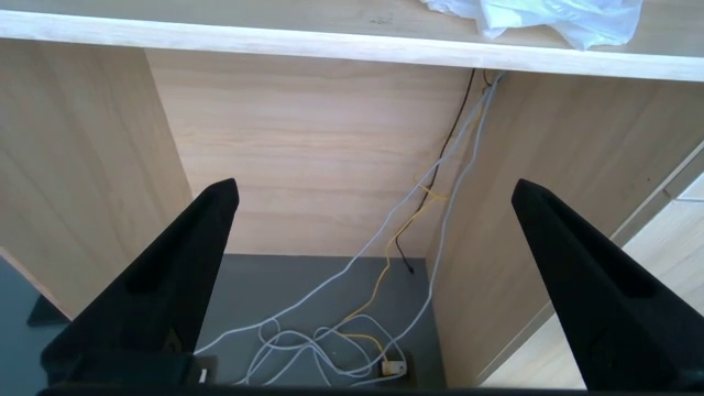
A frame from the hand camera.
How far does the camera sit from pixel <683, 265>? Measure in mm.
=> Roughly 505 mm from the viewpoint.
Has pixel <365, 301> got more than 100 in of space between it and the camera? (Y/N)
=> N
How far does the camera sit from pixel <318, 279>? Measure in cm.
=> The depth is 127.0 cm.
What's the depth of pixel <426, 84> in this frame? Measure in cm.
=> 85.4 cm, roughly.
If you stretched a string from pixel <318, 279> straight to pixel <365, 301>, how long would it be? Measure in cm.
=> Estimated: 18.0 cm.
